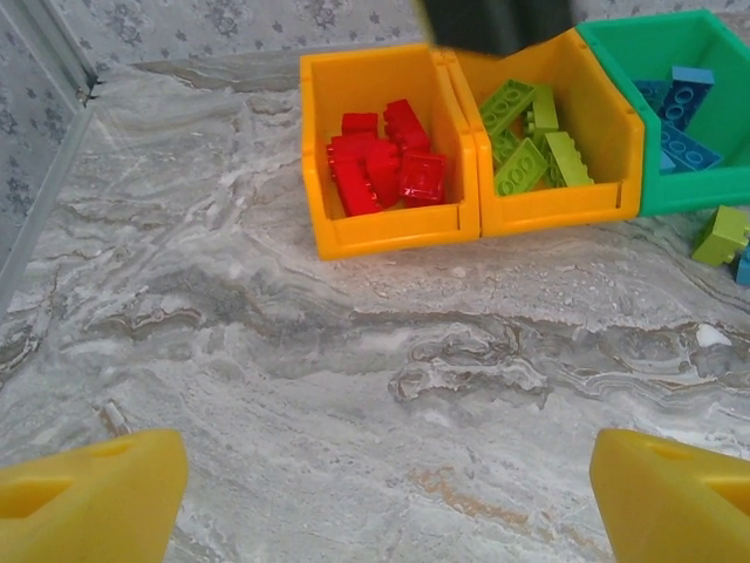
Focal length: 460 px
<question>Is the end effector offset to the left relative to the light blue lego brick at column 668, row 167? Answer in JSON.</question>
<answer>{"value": true}</answer>
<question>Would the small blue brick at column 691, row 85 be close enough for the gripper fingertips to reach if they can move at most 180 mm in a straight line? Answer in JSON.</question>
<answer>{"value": false}</answer>
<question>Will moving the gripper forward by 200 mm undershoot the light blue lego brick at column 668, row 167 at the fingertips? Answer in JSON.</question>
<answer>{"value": true}</answer>
